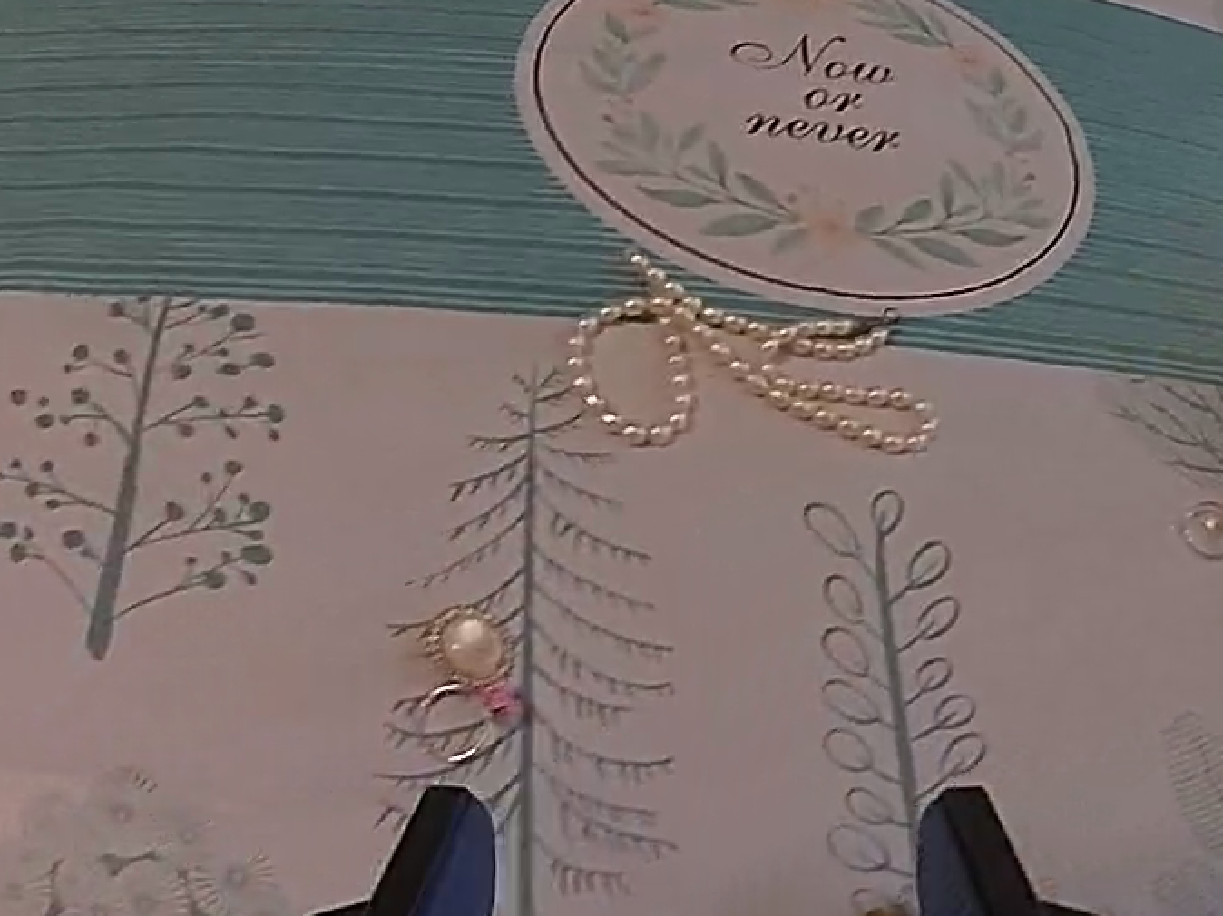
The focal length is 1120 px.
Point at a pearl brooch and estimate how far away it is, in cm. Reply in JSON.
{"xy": [743, 347], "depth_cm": 30.1}
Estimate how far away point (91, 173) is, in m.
0.30
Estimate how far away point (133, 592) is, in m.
0.23
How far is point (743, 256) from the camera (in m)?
0.32
